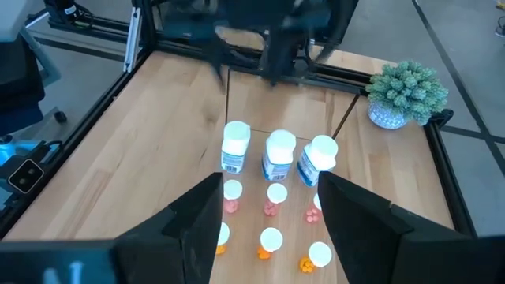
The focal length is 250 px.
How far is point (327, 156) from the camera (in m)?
0.37
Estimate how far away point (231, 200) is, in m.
0.36
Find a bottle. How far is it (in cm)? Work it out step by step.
Pixel: (237, 129)
Endpoints: (221, 145), (246, 148)
Size in pixels = sqrt((246 - 221)^2 + (148 - 145)^2) = 25 px
Physical size: about 3.7 cm
Depth = focal length * physical size / size in pixels = 250 * 3.7 / 25 = 37.0 cm
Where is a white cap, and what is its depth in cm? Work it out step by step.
Pixel: (319, 251)
Endpoints: (308, 254), (331, 254)
Size in pixels = 331 - 308 = 23 px
Physical size: about 2.8 cm
Depth = focal length * physical size / size in pixels = 250 * 2.8 / 23 = 30.4 cm
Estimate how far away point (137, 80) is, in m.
0.61
